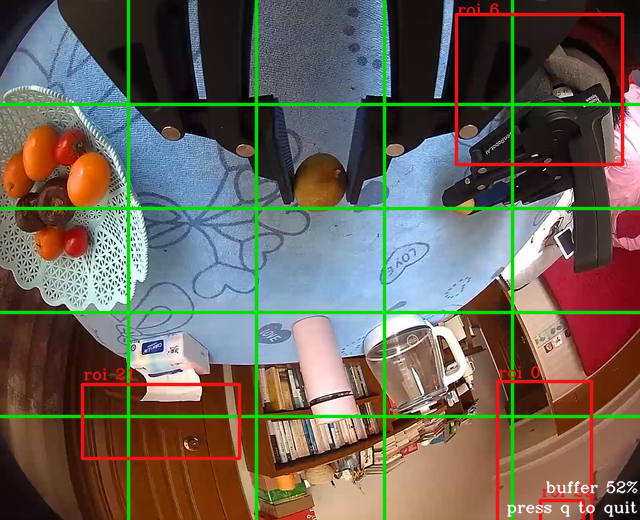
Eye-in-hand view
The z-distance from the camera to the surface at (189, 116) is 0.064 meters.
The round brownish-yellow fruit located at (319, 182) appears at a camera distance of 0.109 meters.
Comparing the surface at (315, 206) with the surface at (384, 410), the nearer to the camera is the surface at (315, 206).
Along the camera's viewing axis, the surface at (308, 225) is 0.231 meters out.
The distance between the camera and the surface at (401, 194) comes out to 0.228 meters.
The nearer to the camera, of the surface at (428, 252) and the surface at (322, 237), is the surface at (322, 237).
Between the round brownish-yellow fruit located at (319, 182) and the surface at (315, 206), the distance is 0.012 meters.
